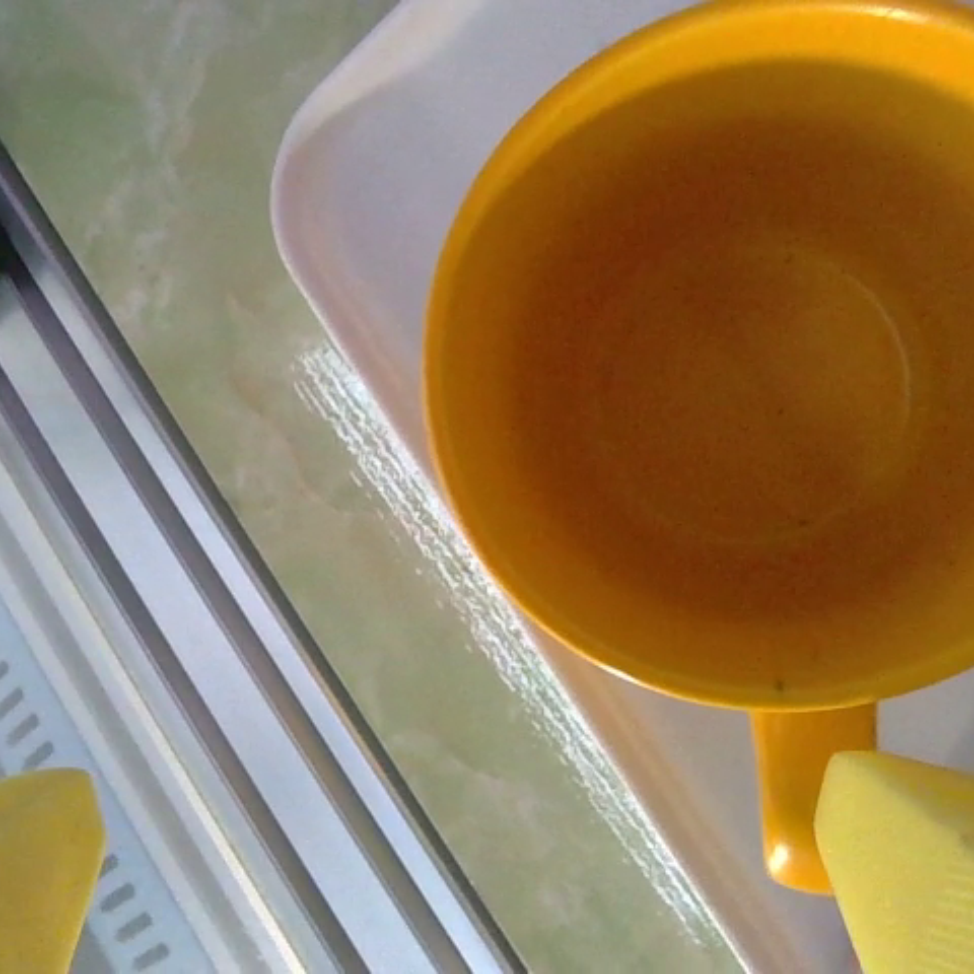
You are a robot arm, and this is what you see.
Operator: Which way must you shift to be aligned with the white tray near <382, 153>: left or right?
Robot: Measured against the claw, the white tray near <382, 153> lies left.
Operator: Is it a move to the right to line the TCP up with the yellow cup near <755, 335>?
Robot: yes
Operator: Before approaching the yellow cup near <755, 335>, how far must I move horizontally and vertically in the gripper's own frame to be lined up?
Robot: In the gripper's frame, pointing the fingers straight at the yellow cup near <755, 335> calls for a shift of 2.5 inches right and 1.2 inches up.
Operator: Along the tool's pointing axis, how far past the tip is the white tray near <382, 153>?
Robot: Measured along the approach axis, the fingertips are short of the white tray near <382, 153> by 6.1 inches.
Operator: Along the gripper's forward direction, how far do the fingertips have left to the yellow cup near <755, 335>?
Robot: Counting only the direction the gripper points, the yellow cup near <755, 335> is ahead of the jaw tips by 3.8 inches.
